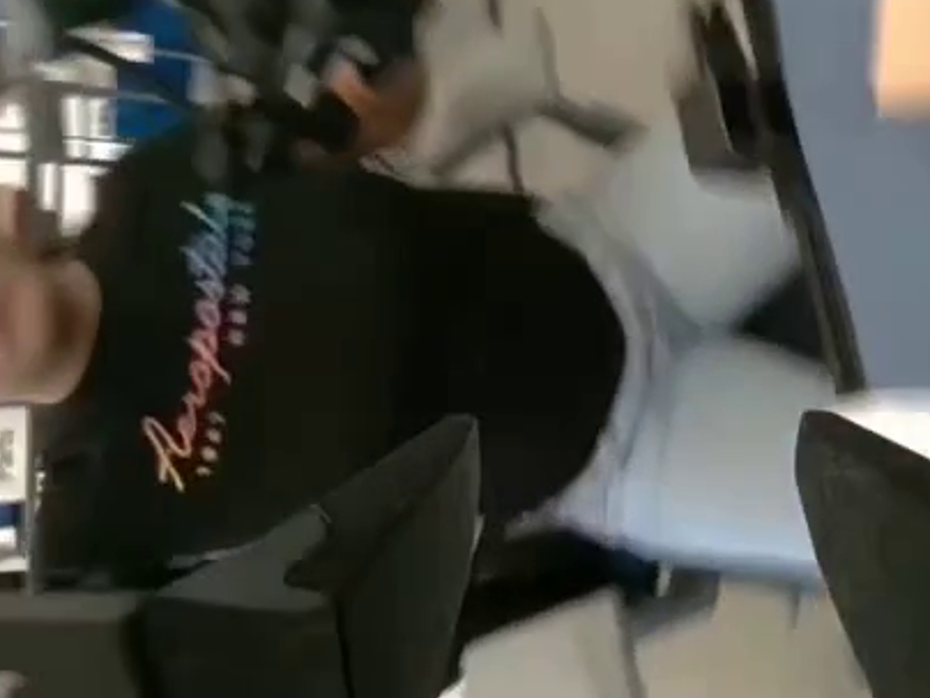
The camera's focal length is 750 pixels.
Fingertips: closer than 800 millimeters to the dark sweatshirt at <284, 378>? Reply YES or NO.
YES.

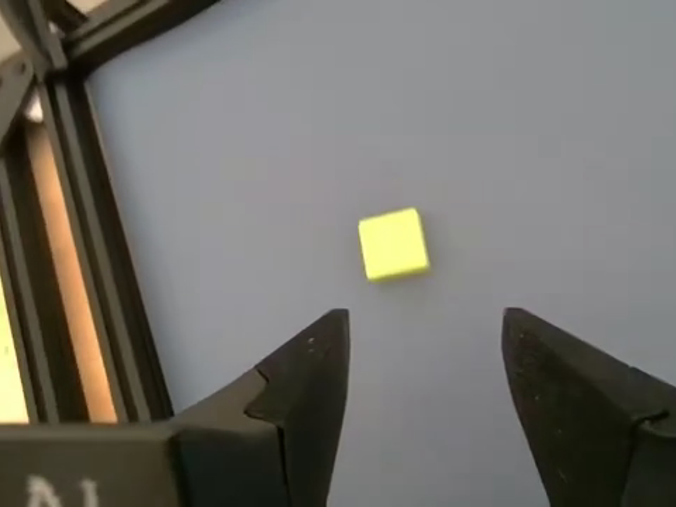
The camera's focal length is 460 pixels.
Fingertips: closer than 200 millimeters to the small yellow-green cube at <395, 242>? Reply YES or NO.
YES.

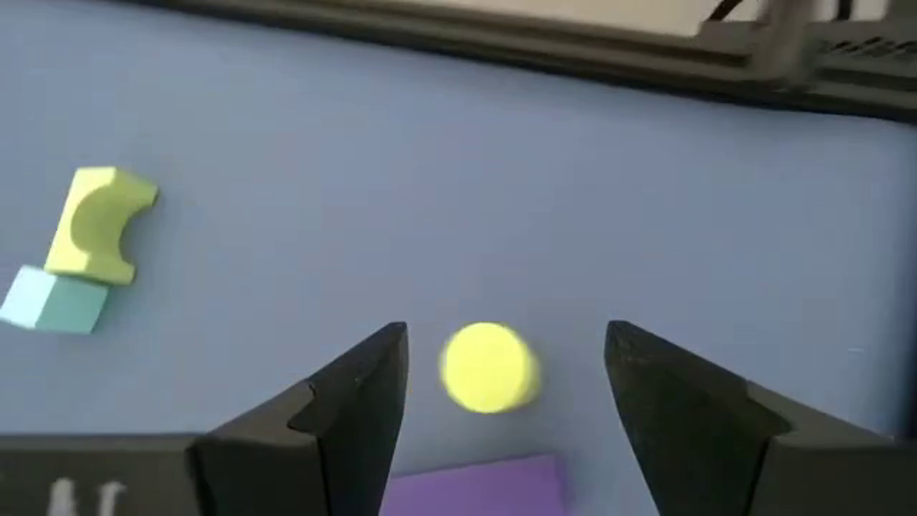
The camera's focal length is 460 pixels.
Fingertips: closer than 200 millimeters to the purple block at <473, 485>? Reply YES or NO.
YES.

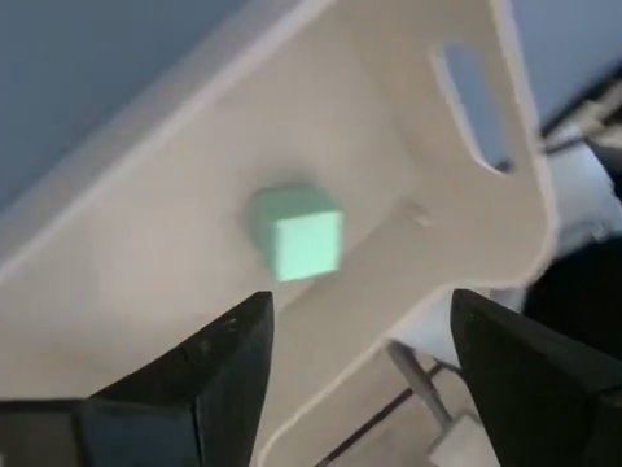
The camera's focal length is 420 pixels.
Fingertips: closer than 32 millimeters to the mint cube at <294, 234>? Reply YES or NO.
NO.

